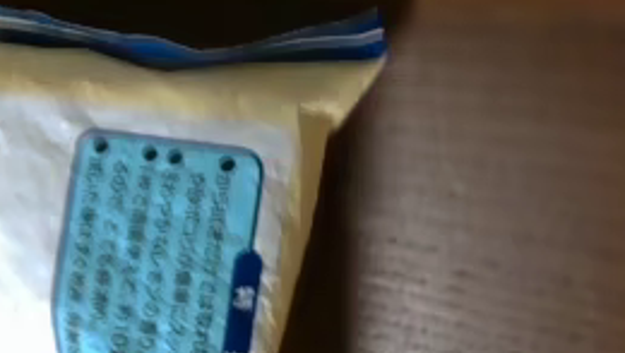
From where this photo was taken, how far away is the spot at x=282, y=130 (centimeters)? Leave out the unit. 13.4
So how far away from us is the spot at x=390, y=320 in this picture (centimeters)? Leave out the unit. 17.1
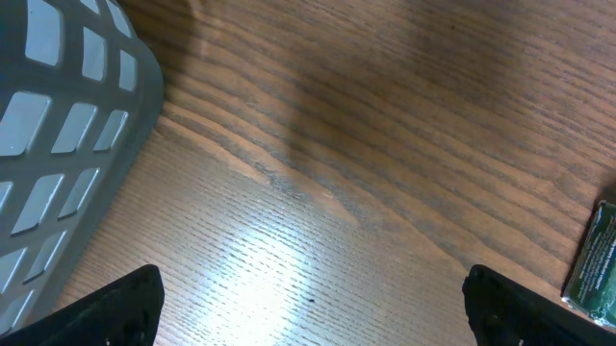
From where this photo was taken, how far away is the spot at x=25, y=88 (centimeters)? Leave out the unit. 9.6
So how far away from us is the spot at x=468, y=181 in this picture (centimeters)? Leave out the unit. 18.6
